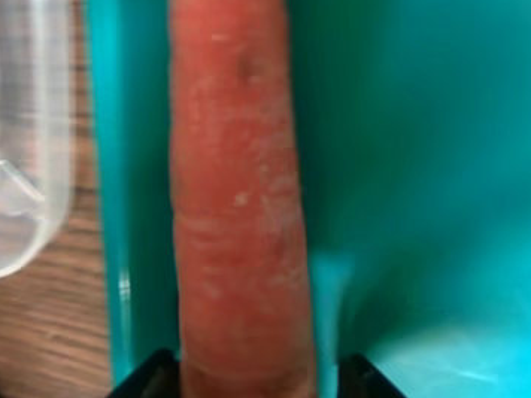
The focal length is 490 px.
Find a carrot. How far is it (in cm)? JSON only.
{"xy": [248, 364], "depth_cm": 7.7}
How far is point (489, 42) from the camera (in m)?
0.070
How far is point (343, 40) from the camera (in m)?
0.075
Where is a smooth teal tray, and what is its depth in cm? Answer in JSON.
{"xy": [516, 57], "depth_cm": 7.0}
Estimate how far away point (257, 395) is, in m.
0.077
